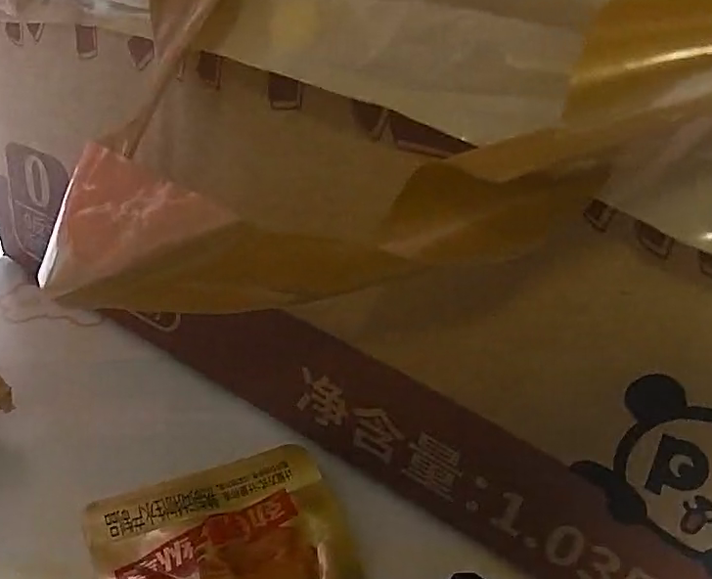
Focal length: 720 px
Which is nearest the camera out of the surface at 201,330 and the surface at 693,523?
the surface at 693,523

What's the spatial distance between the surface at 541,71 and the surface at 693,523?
8.7 cm

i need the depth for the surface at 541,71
11.2 cm

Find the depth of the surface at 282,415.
19.0 cm

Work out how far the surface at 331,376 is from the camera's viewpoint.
17.2 cm

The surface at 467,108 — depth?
12.1 cm

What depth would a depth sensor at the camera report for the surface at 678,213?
10.4 cm

